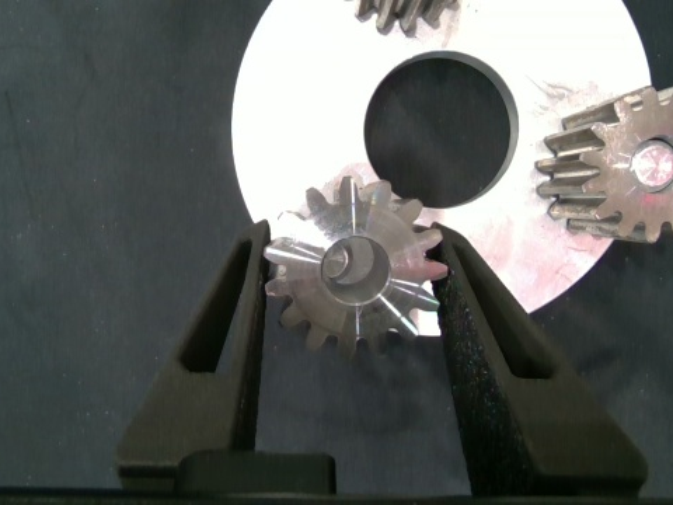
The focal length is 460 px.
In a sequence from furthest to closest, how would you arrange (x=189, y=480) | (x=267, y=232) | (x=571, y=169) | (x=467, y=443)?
(x=571, y=169), (x=267, y=232), (x=467, y=443), (x=189, y=480)

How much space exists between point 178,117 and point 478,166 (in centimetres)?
10.5

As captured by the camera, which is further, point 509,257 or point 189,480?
point 509,257

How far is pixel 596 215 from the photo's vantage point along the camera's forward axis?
0.425 ft

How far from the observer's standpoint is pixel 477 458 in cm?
8.7

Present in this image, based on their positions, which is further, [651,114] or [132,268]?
[132,268]

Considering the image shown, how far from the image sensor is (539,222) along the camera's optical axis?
15.6cm

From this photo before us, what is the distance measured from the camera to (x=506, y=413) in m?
0.075

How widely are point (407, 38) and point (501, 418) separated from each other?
0.120m

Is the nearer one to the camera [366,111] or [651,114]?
[651,114]

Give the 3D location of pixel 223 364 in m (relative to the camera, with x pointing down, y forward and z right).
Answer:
(0.029, 0.117, -0.030)

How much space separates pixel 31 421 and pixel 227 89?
0.143 meters

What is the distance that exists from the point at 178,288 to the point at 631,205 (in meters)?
0.143

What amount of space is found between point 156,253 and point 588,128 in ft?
0.460

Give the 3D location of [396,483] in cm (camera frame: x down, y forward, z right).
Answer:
(8.7, 17.3, 2.2)

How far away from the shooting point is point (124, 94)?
0.497ft

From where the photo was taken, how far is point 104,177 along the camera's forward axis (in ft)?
0.506

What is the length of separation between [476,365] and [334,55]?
10.7 cm

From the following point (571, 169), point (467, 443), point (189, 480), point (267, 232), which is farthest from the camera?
point (571, 169)

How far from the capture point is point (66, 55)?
0.489 ft

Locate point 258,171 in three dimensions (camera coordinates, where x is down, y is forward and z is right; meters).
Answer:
(-0.027, 0.151, -0.026)

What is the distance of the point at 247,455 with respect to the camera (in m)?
0.062

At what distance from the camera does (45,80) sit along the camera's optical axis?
0.150 m
